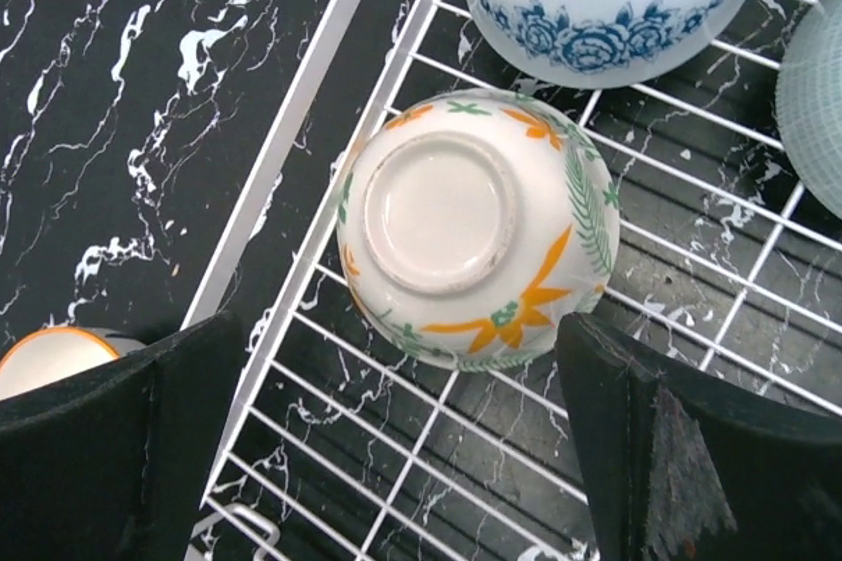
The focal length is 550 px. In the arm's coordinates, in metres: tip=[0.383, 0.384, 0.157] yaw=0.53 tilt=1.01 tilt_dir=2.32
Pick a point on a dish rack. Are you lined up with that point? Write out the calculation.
Dish rack: at (370, 469)
Spot straight below the gripper: (441, 319)
Offset right in the picture: about -0.066 m
Offset up in the picture: about -0.082 m
Picture right, in the arm's axes = (cos(yaw), sin(yaw)) = (cos(0.53), sin(0.53)) = (0.863, 0.506)
Picture up, in the arm's axes = (-sin(yaw), cos(yaw)) = (-0.506, 0.863)
Move = offset right * picture right + offset up * picture up = -0.066 * (0.863, 0.506) + (-0.082) * (-0.506, 0.863) = (-0.015, -0.104) m
New position = tip + move = (0.383, 0.384) + (-0.015, -0.104) = (0.368, 0.280) m
Distance to move = sqrt((-0.015)^2 + (-0.104)^2) = 0.105 m
Lined up (within 0.02 m)? 0.105 >= 0.02, so no
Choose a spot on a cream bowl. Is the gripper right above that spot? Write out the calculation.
Cream bowl: at (479, 220)
Spot straight below the gripper: (441, 319)
Offset right in the picture: about 0.015 m
Offset up in the picture: about 0.032 m
Picture right, in the arm's axes = (cos(yaw), sin(yaw)) = (cos(0.53), sin(0.53)) = (0.863, 0.506)
Picture up, in the arm's axes = (-sin(yaw), cos(yaw)) = (-0.506, 0.863)
Move = offset right * picture right + offset up * picture up = 0.015 * (0.863, 0.506) + 0.032 * (-0.506, 0.863) = (-0.003, 0.035) m
New position = tip + move = (0.383, 0.384) + (-0.003, 0.035) = (0.380, 0.419) m
Distance to move = sqrt((-0.003)^2 + 0.035^2) = 0.035 m
Lined up (within 0.02 m)? 0.035 >= 0.02, so no
